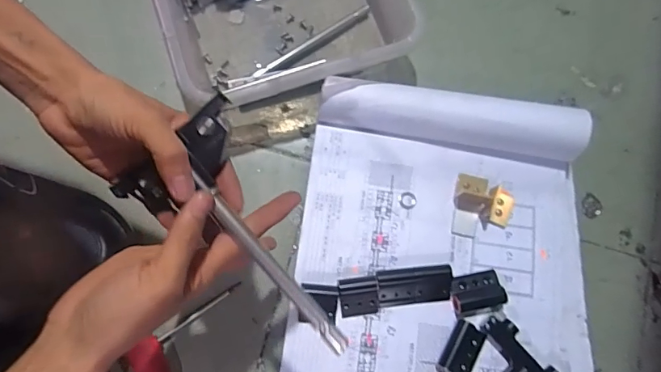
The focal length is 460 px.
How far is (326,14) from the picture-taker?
1.874 ft

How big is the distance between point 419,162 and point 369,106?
88mm

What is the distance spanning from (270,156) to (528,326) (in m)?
0.338

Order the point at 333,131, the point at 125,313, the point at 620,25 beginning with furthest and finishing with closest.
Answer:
the point at 620,25, the point at 333,131, the point at 125,313

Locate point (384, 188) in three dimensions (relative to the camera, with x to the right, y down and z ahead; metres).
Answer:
(0.061, 0.002, 0.516)

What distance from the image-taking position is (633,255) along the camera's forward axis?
0.513m

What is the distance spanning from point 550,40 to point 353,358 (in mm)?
448

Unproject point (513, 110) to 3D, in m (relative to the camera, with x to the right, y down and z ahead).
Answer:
(0.198, -0.082, 0.496)

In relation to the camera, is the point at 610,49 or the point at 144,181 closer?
the point at 144,181

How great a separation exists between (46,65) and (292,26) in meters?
0.318

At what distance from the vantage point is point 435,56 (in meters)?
0.565

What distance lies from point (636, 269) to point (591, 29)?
0.296m

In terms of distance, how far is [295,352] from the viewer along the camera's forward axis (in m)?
0.472

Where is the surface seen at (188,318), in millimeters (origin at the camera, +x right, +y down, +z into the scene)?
(-148, 137, 476)

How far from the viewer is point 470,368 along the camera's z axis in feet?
1.568

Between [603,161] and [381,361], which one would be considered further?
[603,161]

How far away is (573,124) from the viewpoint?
0.490 meters

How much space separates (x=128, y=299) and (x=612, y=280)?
49.4 cm

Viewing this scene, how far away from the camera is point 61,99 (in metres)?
0.301

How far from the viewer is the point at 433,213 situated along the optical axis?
51.1 centimetres

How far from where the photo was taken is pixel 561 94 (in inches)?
21.76

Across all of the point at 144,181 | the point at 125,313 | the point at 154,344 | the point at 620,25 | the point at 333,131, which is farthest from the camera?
the point at 620,25
